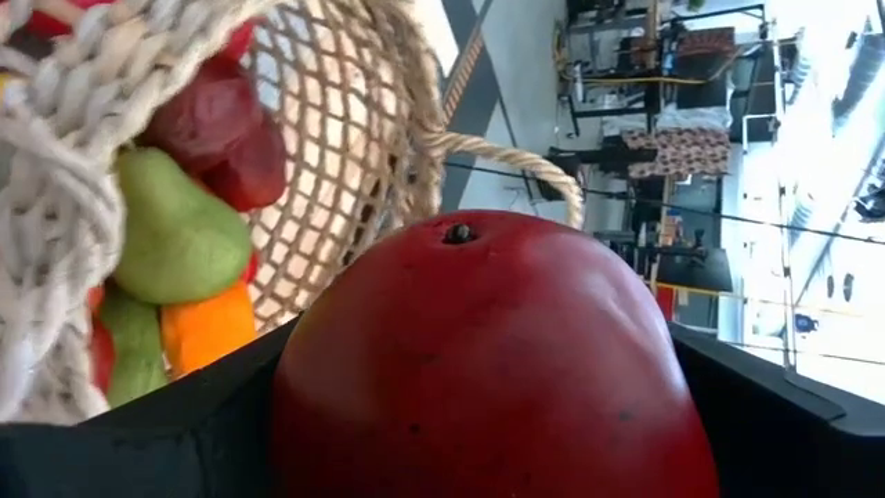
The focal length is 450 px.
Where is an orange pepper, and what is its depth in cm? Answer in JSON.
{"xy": [208, 327], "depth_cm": 29.0}
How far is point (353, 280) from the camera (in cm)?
7.9
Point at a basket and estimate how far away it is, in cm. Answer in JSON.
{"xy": [342, 67], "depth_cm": 36.7}
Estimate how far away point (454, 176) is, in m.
2.628
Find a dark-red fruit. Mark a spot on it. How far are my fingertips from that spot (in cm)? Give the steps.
Where the fingertips would meet: pixel (482, 327), depth: about 10.9 cm
Dark-red fruit: pixel (480, 381), depth: about 6.2 cm
Ahead = object depth - fingertip depth = 6.2 - 10.9 = -4.7 cm
Right of the fingertips: about -0.5 cm
Down from the fingertips: about -0.1 cm
Total distance = sqrt(ahead^2 + right^2 + down^2) = sqrt((-4.7)^2 + (-0.5)^2 + (-0.1)^2) = 4.7 cm
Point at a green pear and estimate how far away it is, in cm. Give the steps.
Position in the image: (188, 244)
Edges: (181, 302), (184, 172)
Span in pixels = sqrt((184 - 181)^2 + (302 - 172)^2) = 130 px
True span: about 8.2 cm
Distance from the camera = focal length * true span / span in pixels = 450 * 8.2 / 130 = 28.4 cm
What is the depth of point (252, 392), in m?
0.072
